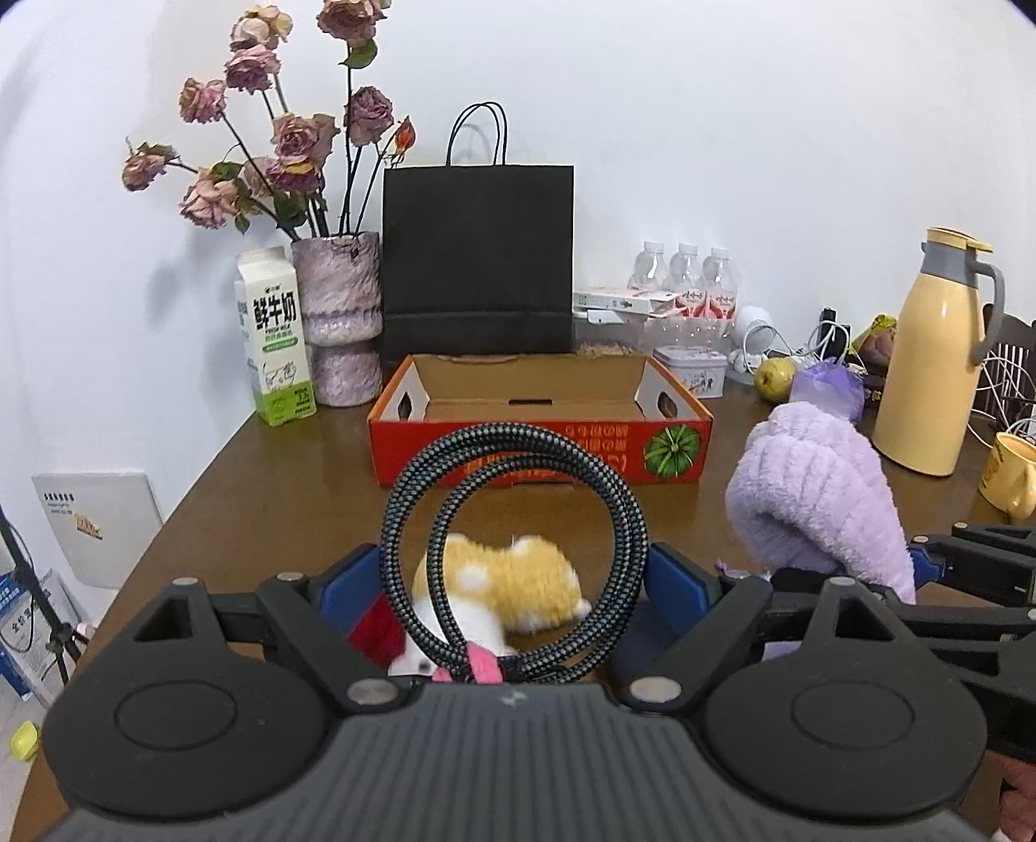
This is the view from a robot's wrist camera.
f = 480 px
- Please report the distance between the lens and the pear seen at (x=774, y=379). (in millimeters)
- Around 650 mm
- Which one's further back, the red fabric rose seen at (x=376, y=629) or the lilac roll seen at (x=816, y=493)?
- The red fabric rose
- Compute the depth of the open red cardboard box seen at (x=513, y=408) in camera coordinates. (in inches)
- Around 25.2 in
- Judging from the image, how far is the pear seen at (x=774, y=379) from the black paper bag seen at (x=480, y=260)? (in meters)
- Around 0.462 m
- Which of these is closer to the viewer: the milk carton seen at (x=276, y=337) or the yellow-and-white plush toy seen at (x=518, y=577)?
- The yellow-and-white plush toy
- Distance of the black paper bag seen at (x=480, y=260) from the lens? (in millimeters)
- Around 603 mm
